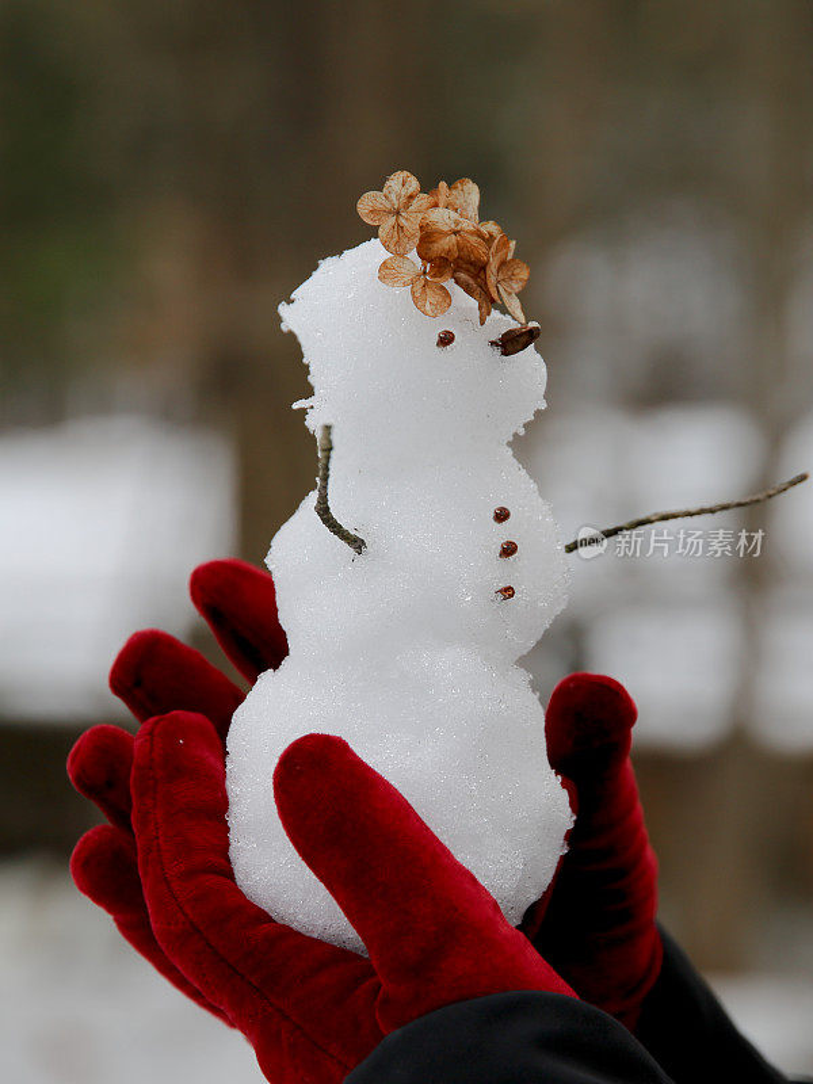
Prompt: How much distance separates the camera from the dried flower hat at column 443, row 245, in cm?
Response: Looks like 39.2 centimeters.

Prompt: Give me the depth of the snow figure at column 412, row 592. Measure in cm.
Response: About 39.9 centimeters.

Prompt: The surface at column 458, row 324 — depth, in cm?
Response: About 40.5 centimeters from the camera.

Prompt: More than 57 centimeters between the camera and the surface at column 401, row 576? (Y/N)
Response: N

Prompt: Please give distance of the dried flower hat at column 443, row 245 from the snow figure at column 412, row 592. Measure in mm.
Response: About 91 millimeters.

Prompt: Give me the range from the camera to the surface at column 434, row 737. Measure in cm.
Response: That's 39.3 centimeters.

